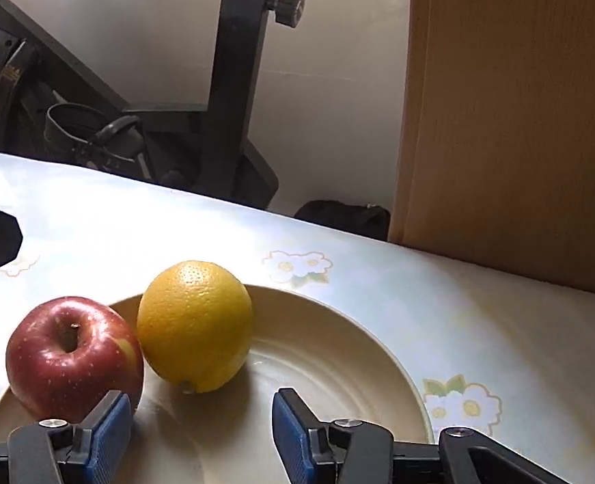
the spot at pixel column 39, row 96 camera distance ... 81.7cm
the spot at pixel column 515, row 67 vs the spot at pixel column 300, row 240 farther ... the spot at pixel column 300, row 240
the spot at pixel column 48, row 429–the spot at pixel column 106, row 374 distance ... 10.3cm
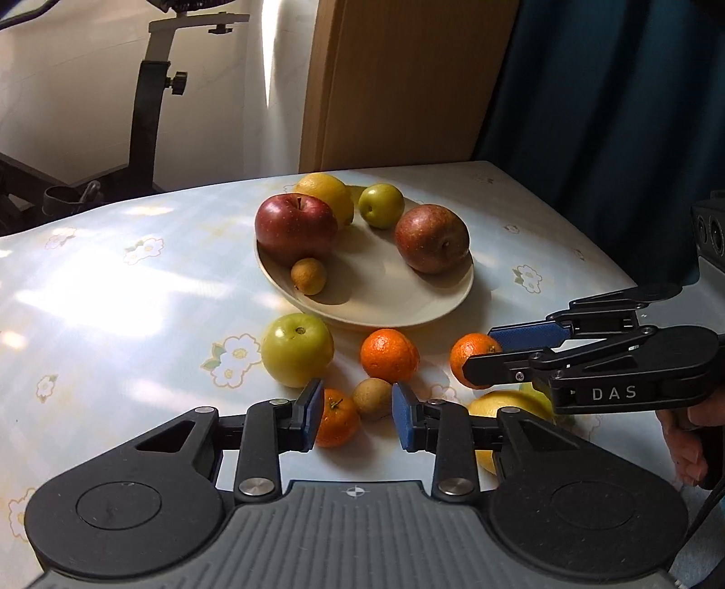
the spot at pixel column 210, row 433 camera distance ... 8.3cm
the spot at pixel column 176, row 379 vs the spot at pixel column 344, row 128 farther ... the spot at pixel column 344, row 128
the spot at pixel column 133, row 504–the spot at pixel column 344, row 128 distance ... 48.5cm
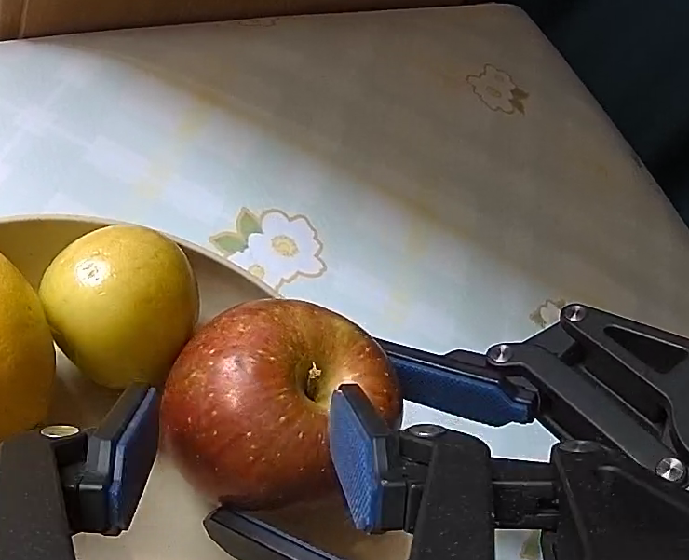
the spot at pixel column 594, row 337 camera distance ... 19.7cm
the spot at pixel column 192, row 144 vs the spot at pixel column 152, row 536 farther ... the spot at pixel column 192, row 144
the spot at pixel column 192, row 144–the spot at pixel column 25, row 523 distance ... 22.6cm
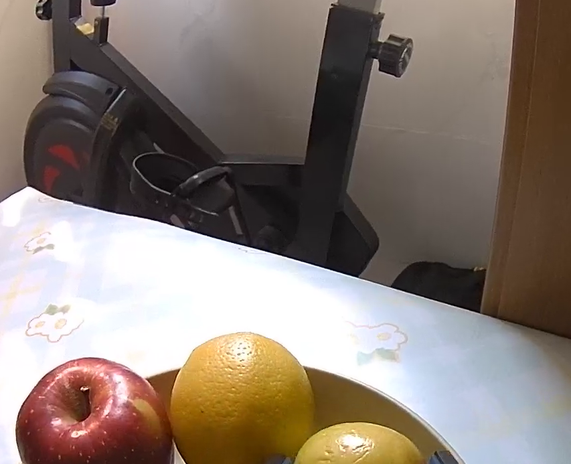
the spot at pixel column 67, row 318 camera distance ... 31.0cm
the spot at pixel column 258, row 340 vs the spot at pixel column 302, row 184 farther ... the spot at pixel column 302, row 184
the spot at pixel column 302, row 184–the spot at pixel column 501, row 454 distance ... 58.2cm
